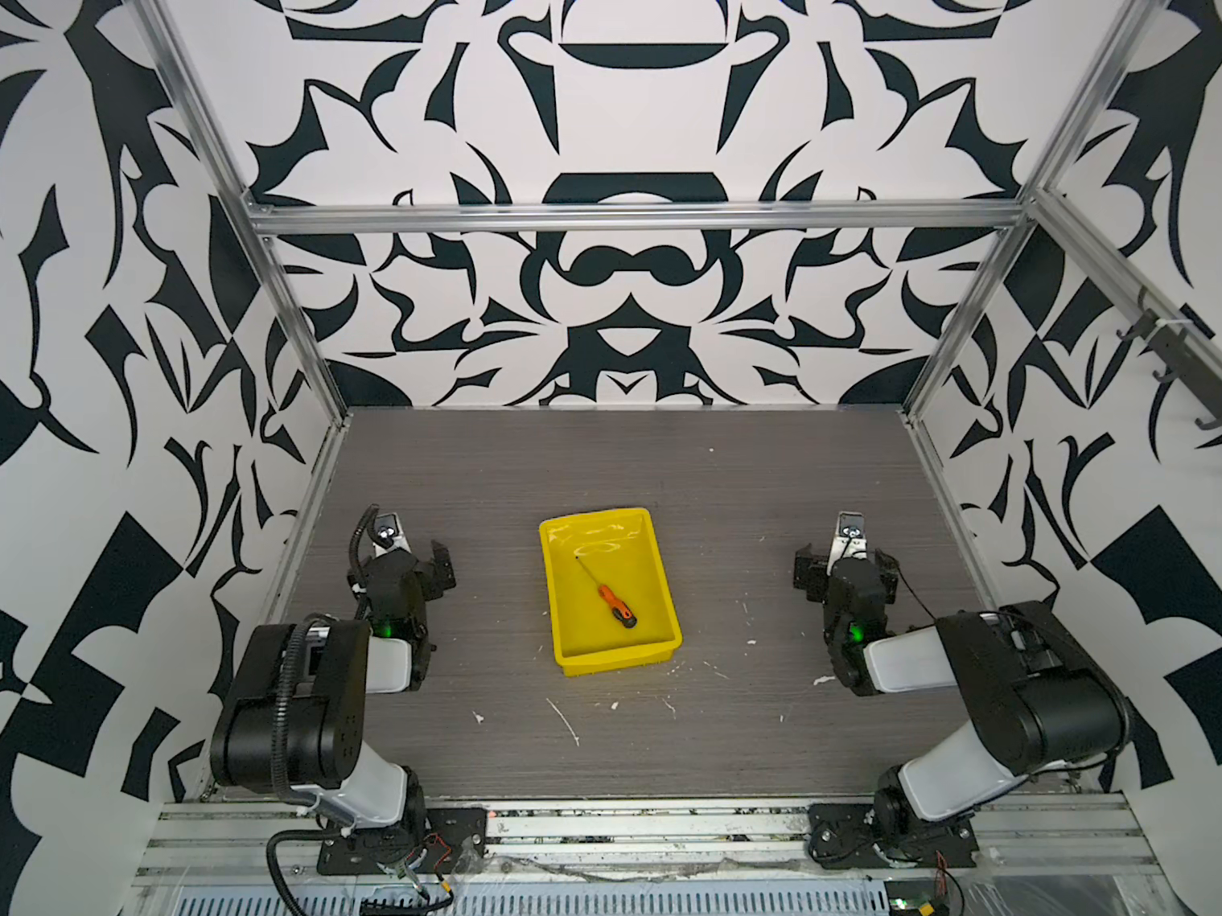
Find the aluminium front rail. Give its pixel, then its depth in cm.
(1095, 838), 76.5 cm
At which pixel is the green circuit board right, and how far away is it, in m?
(918, 913), 0.713 m
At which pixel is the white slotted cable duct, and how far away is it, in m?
(809, 902), 0.716 m
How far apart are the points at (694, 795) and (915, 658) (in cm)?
34.9
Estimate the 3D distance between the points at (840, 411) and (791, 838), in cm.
80.6
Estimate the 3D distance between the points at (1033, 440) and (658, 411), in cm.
65.1
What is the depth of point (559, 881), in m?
0.727
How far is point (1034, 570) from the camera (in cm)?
94.3
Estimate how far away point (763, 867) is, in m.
0.737
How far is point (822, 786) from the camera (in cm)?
80.6
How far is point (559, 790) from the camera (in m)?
0.800
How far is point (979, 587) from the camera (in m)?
1.033
